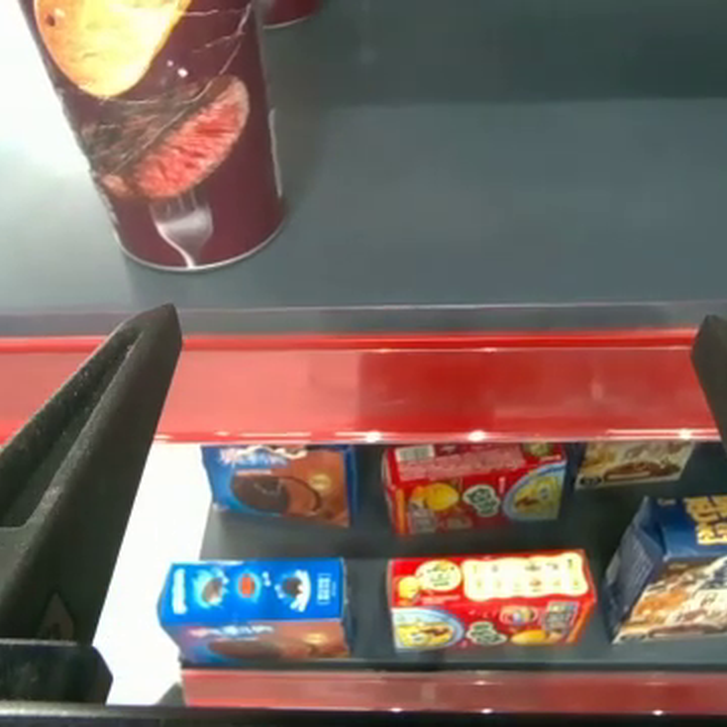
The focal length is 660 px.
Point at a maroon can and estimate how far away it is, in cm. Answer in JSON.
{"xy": [152, 59], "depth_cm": 18.8}
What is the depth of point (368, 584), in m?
0.573
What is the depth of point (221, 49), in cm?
19.3
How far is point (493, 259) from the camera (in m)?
0.236
